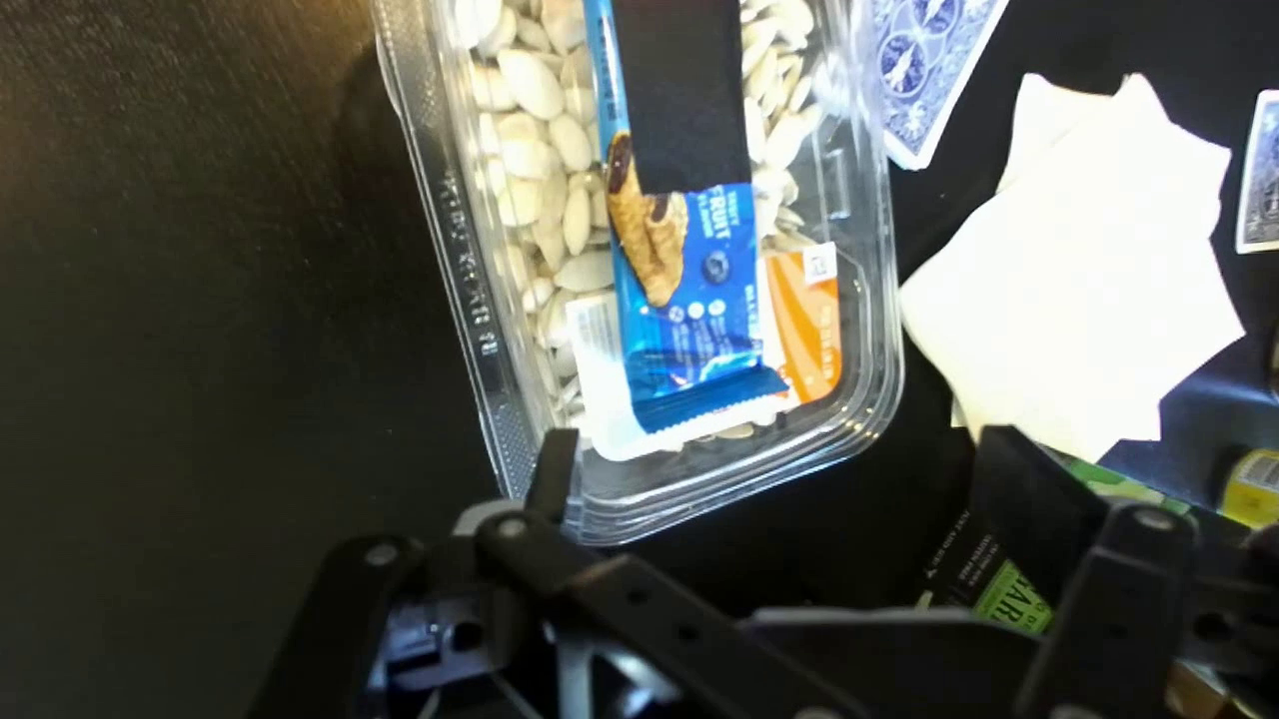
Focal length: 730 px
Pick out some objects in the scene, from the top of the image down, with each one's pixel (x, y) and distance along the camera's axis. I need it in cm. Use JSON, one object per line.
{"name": "white pumpkin seed", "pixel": [531, 33], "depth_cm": 21.3}
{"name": "white pumpkin seed", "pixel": [504, 35], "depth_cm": 21.0}
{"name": "blue playing card", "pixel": [927, 51], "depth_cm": 29.9}
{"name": "white pumpkin seed", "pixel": [758, 82], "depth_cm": 22.4}
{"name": "white pumpkin seed", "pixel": [533, 86], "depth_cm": 21.3}
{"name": "white pumpkin seed", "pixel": [491, 90], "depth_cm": 21.3}
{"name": "white pumpkin seed", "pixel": [569, 138], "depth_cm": 21.8}
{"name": "white pumpkin seed", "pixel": [784, 142], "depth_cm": 23.2}
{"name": "clear plastic container", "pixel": [839, 173], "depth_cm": 23.4}
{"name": "blue snack bar", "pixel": [679, 196], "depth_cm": 19.6}
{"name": "white pumpkin seed", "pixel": [520, 205], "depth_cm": 22.0}
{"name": "white pumpkin seed", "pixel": [600, 218], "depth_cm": 23.0}
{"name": "white pumpkin seed", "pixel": [577, 226], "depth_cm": 22.7}
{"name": "white pumpkin seed", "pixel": [547, 234], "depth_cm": 22.6}
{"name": "white pumpkin seed", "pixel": [585, 272], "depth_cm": 23.1}
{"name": "white pumpkin seed", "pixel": [540, 291], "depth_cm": 23.4}
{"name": "white paper napkin", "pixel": [1063, 311], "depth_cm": 36.6}

